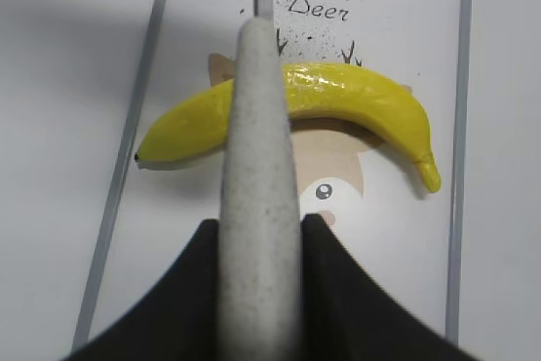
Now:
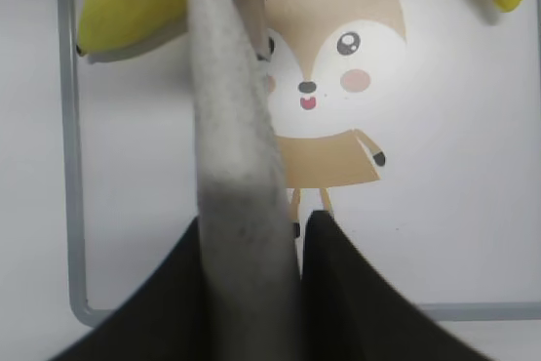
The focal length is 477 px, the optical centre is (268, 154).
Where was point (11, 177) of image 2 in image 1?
[50, 240]
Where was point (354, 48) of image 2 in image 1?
[327, 195]
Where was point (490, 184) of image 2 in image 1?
hidden
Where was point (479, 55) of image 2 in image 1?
[410, 217]
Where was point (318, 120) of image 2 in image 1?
hidden
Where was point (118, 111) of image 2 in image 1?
[149, 206]
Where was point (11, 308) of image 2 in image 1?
[15, 350]
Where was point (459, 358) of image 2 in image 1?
on the gripper
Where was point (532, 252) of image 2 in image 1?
out of view
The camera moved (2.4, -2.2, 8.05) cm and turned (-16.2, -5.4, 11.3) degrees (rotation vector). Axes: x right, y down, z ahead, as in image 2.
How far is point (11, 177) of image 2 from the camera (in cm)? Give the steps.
In image 1: (50, 240)
Lens distortion: small
Without the rotation = (50, 240) rotated by (16.2, 5.4, -11.3) degrees = (113, 139)
Shift in x = 113 − 11 = 102 px
Pixels from centre = 113 − 268 = -155 px
Depth = (focal length × move right − pixels from centre × move ahead) ÷ shift = (477 × 2.4 − (-155) × 8.05) ÷ 102 = (1144.8 − (-1247.75)) ÷ 102 = 2392.55 ÷ 102 = 23.5 cm
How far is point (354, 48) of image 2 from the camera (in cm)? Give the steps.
In image 1: (327, 195)
Lens distortion: small
Without the rotation = (327, 195) rotated by (16.2, 5.4, -11.3) degrees = (369, 42)
Shift in x = 369 − 354 = 15 px
Pixels from centre = 369 − 268 = 101 px
Depth = (focal length × move right − pixels from centre × move ahead) ÷ shift = (477 × 2.4 − 101 × 8.05) ÷ 15 = (1144.8 − 813.05) ÷ 15 = 331.75 ÷ 15 = 22.1 cm
